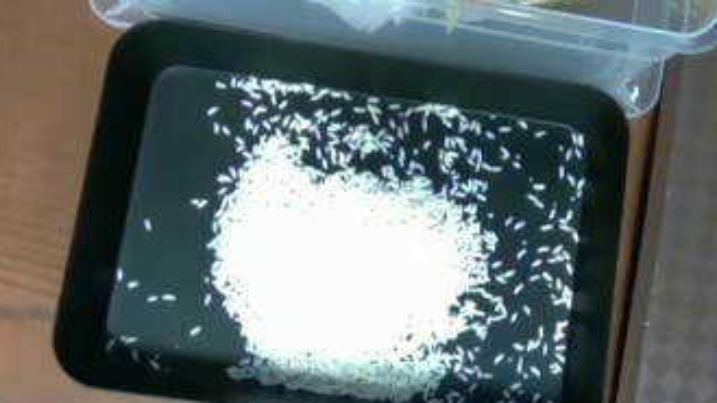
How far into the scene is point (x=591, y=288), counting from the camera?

Looks like 37.5cm.

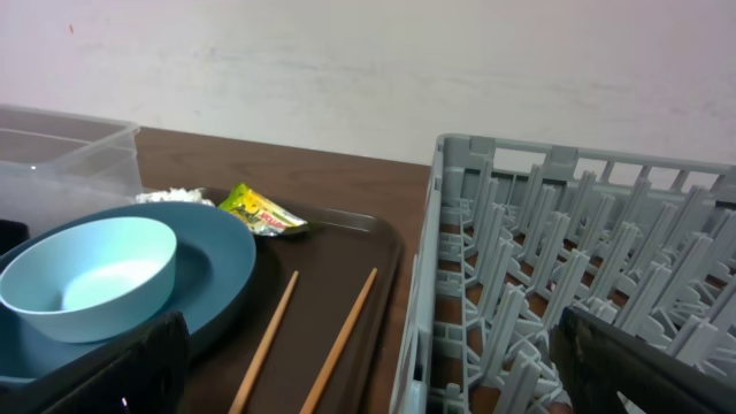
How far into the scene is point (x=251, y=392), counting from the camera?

Looks like 25.7cm.

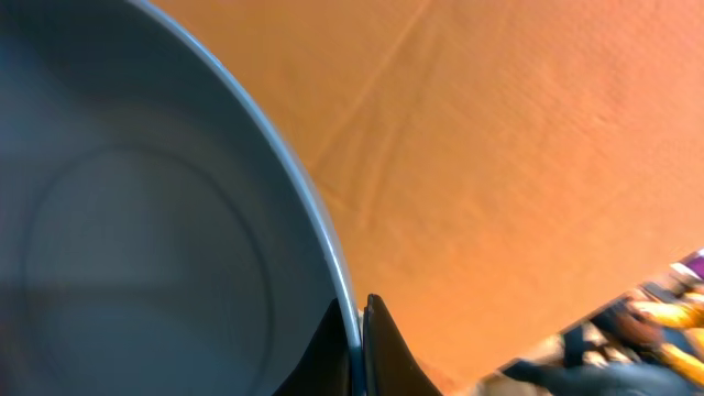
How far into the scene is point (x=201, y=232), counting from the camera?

Looks like 13.6cm.

